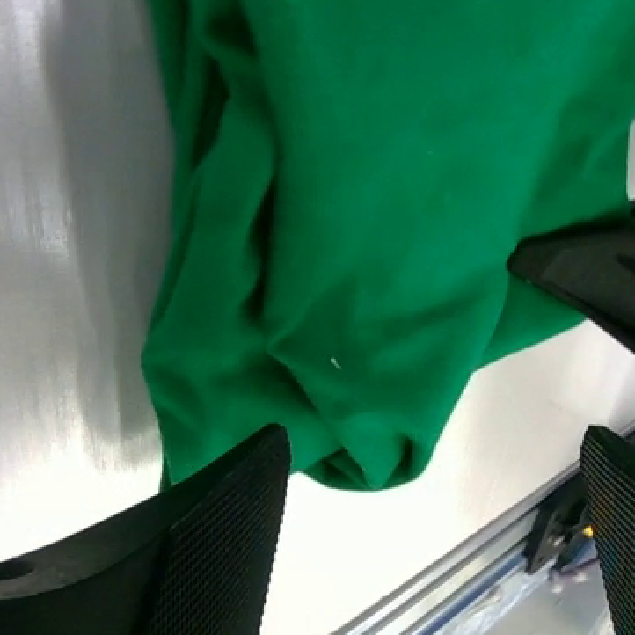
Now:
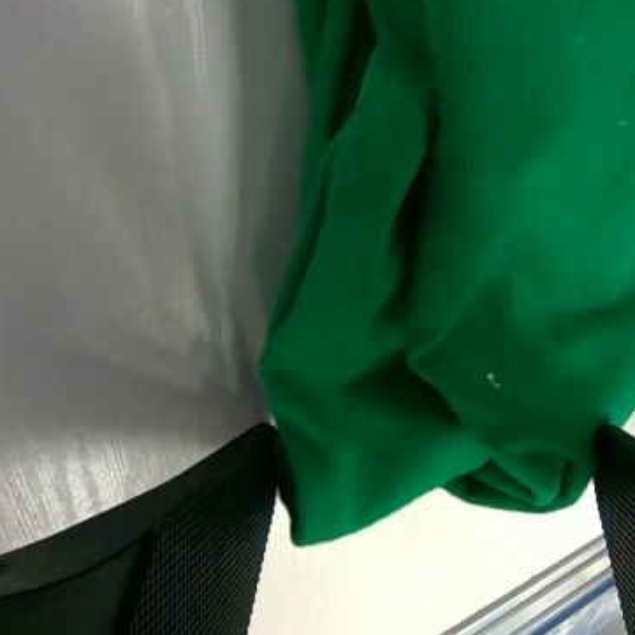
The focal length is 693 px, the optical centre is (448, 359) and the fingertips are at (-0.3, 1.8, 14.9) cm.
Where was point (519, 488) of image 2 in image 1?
[360, 472]
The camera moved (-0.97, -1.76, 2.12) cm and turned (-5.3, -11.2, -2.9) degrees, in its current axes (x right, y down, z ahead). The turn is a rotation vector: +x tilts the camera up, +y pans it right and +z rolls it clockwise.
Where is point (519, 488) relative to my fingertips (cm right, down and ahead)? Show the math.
Same point in image 1: (360, 472)
Lens distortion: small
Corrected for the turn = (360, 472) rotated by (5.3, 11.2, 2.9) degrees = (492, 405)
Shift in y = 405 - 488 = -83 px
Pixels from centre = 405 - 359 = 46 px
Depth = (focal length × move down - pixels from centre × move ahead) / shift = (693 × (-1.76) - 46 × 2.12) / (-83) = (-1219.68 - 97.52) / (-83) = -1317.2 / (-83) = 15.9 cm
Right of the camera = (x - centre x) × depth / focal length = (519 - 448) × 15.9 / 693 = 1.6 cm
Down from the camera = (y - centre y) × depth / focal length = (488 - 359) × 15.9 / 693 = 3.0 cm
Offset = (right, down, depth) - fingertips = (1.6, 3.0, 15.9) - (-0.3, 1.8, 14.9) = (1.9, 1.2, 1.0) cm
If I closed now, would that point be between the fingertips? maybe
